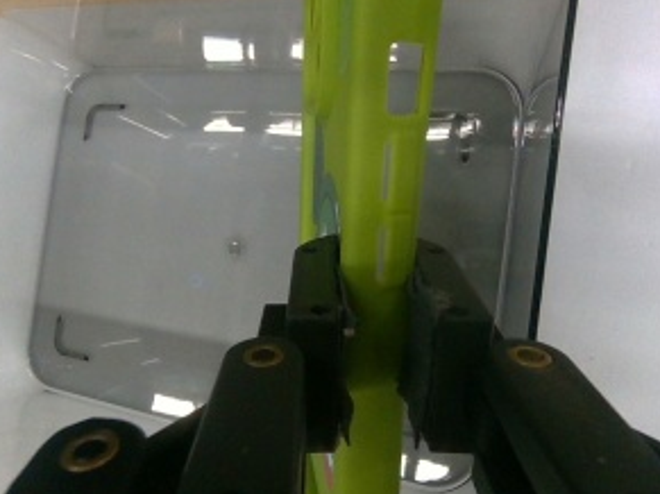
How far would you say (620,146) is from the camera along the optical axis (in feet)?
0.589

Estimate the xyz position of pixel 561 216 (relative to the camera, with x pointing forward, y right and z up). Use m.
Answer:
(0.184, 0.085, 0.011)

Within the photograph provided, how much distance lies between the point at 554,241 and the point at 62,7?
27.1 cm

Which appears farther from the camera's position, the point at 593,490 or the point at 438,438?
the point at 438,438

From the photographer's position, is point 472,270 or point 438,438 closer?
point 438,438

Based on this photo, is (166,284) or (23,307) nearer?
(166,284)

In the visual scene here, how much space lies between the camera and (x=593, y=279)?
0.179m

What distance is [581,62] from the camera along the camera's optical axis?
7.29 inches

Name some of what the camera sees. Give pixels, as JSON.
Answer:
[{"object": "green phone case", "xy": [366, 118]}]

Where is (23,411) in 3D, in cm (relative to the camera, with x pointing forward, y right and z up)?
(25.0, -15.9, -8.5)

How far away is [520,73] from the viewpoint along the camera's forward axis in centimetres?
19.0

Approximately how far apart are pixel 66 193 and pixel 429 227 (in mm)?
184

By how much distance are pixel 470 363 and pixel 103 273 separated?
21.4 centimetres

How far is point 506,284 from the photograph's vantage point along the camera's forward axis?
18.6 centimetres

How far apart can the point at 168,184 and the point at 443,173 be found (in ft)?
0.416

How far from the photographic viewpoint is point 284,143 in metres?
0.217

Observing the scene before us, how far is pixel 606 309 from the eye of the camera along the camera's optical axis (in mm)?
177

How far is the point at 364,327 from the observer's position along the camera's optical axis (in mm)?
89
